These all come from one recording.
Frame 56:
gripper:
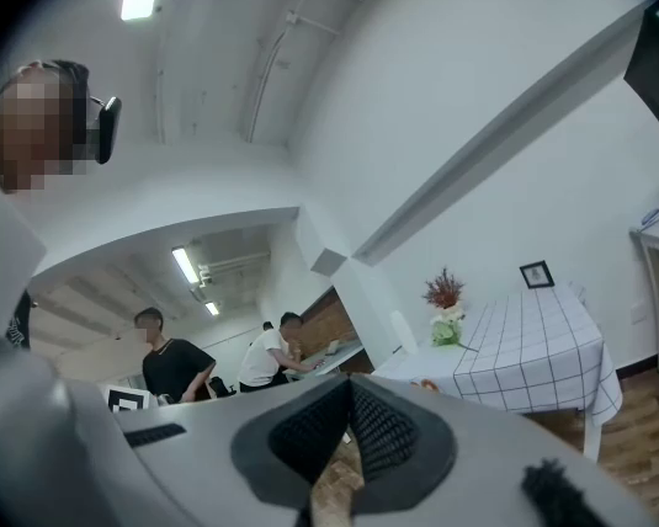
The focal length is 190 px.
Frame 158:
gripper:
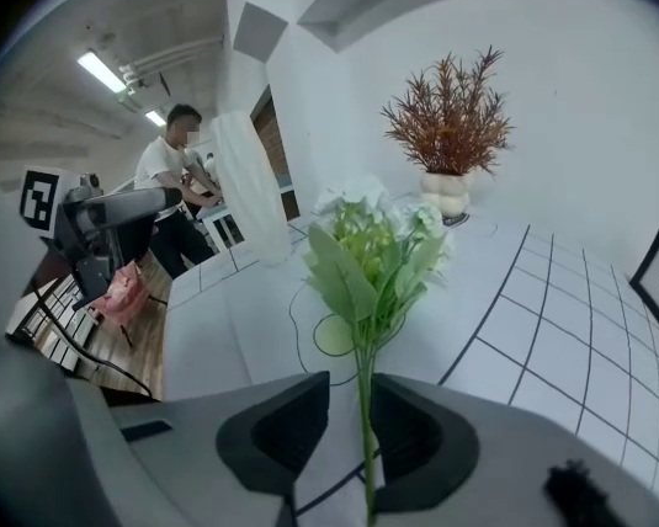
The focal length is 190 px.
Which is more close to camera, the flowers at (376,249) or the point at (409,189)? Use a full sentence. From the camera's viewpoint, the closer of the flowers at (376,249) and the point at (409,189) is the flowers at (376,249).
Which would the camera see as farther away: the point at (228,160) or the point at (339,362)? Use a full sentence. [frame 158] Given the point at (228,160) and the point at (339,362), the farther one from the lens is the point at (228,160).
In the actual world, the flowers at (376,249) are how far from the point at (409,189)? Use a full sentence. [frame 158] The flowers at (376,249) and the point at (409,189) are 0.601 meters apart.
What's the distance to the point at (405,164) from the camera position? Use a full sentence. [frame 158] Measured from the camera, the point at (405,164) is 0.590 meters away.
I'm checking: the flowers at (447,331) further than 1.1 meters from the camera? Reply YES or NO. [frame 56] NO
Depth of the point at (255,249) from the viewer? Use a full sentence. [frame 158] Along the camera's viewing axis, the point at (255,249) is 0.268 meters out.
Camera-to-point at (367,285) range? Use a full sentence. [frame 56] The estimated depth of the point at (367,285) from the camera is 1.477 meters.
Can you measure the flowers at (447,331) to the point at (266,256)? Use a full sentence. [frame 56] distance from the flowers at (447,331) to the point at (266,256) is roughly 3.627 meters
